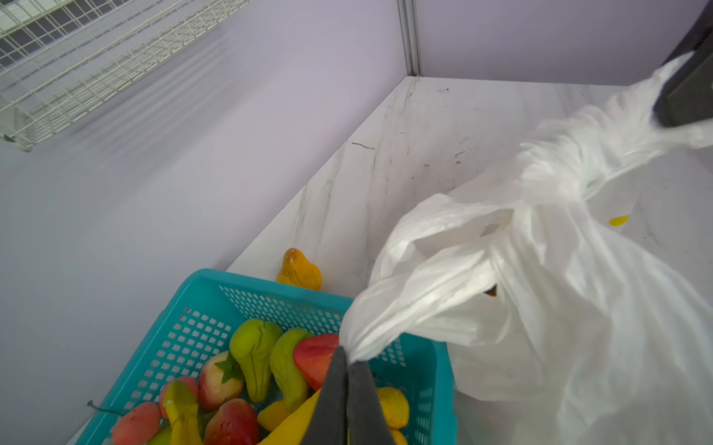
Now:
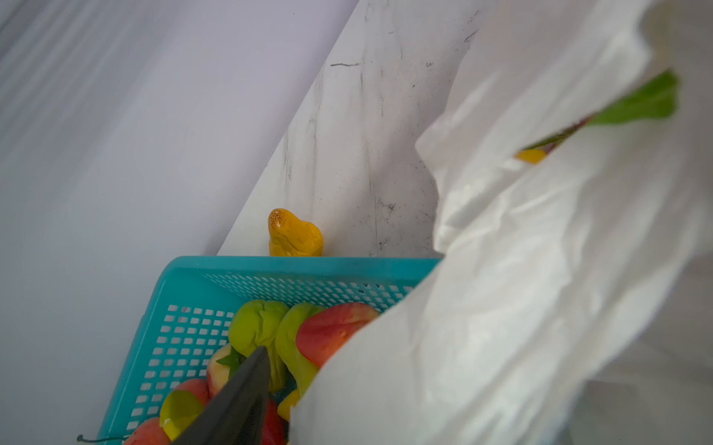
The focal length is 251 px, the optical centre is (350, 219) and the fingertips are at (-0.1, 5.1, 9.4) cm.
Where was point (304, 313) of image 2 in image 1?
[300, 335]
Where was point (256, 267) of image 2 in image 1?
[268, 289]
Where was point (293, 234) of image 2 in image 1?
[301, 271]
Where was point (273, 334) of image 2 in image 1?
[269, 348]
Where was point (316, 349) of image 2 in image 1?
[309, 362]
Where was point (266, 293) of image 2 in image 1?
[268, 313]
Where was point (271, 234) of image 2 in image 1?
[284, 267]
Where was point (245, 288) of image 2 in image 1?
[251, 306]
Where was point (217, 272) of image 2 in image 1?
[235, 287]
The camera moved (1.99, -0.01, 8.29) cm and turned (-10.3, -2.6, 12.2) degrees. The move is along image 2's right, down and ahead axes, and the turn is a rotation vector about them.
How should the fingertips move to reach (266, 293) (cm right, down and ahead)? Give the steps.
Match in image 1: (268, 313)
Lens distortion: small
With the camera's turn undone = (268, 313) rotated by (10.3, 2.6, -12.2) degrees = (300, 277)
Parallax in x = 300 - 266 = 34 px
Pixels from centre = 300 - 350 = -50 px
Depth = (focal length * move right - pixels from centre * move ahead) / parallax = (251 * 1.99 - (-50) * 8.29) / 34 = (499.49 - (-414.5)) / 34 = 913.99 / 34 = 26.9 cm
Right of the camera ≈ -9.0 cm
Down from the camera ≈ 7.4 cm
From the fingertips = (right, down, depth) - fingertips = (-9.0, 7.4, 26.9) - (-0.1, 5.1, 9.4) = (-8.9, 2.3, 17.5) cm
Between the fingers? no
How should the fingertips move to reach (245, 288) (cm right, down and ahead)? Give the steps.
Match in image 1: (251, 306)
Lens distortion: small
With the camera's turn undone = (251, 306) rotated by (10.3, 2.6, -12.2) degrees = (283, 274)
Parallax in x = 283 - 245 = 38 px
Pixels from centre = 283 - 350 = -67 px
Depth = (focal length * move right - pixels from centre * move ahead) / parallax = (251 * 1.99 - (-67) * 8.29) / 38 = (499.49 - (-555.43)) / 38 = 1054.92 / 38 = 27.8 cm
Right of the camera ≈ -11.7 cm
Down from the camera ≈ 7.2 cm
From the fingertips = (right, down, depth) - fingertips = (-11.7, 7.2, 27.8) - (-0.1, 5.1, 9.4) = (-11.6, 2.1, 18.4) cm
Between the fingers? no
